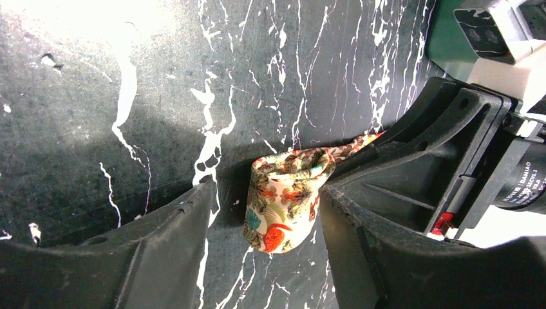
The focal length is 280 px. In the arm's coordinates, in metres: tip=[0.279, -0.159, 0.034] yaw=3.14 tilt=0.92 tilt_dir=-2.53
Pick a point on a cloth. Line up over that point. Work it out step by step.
Cloth: pixel (290, 174)
Spot straight below the gripper: (262, 189)
Offset right in the picture: about 0.021 m
Offset up in the picture: about 0.003 m
Picture right, in the arm's axes = (cos(yaw), sin(yaw)) = (cos(3.14), sin(3.14)) = (-1.000, 0.002)
Picture up, in the arm's axes = (-sin(yaw), cos(yaw)) = (-0.002, -1.000)
Move = offset right * picture right + offset up * picture up = 0.021 * (-1.000, 0.002) + 0.003 * (-0.002, -1.000) = (-0.021, -0.003) m
Target = tip + move = (0.279, -0.159) + (-0.021, -0.003) = (0.258, -0.162) m
Length of the move = sqrt((-0.021)^2 + (-0.003)^2) = 0.021 m
Already lined up (within 0.02 m)? 0.021 >= 0.02, so no
